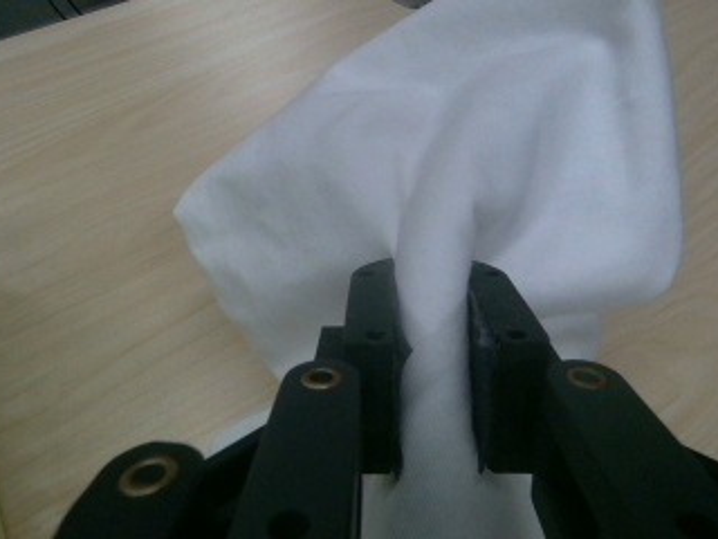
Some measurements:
closer to camera (pixel x=283, y=281 vs pixel x=126, y=230) = pixel x=283, y=281
closer to camera (pixel x=155, y=421 vs pixel x=373, y=481) = pixel x=373, y=481
closer to camera (pixel x=1, y=331 vs pixel x=499, y=400) = pixel x=499, y=400
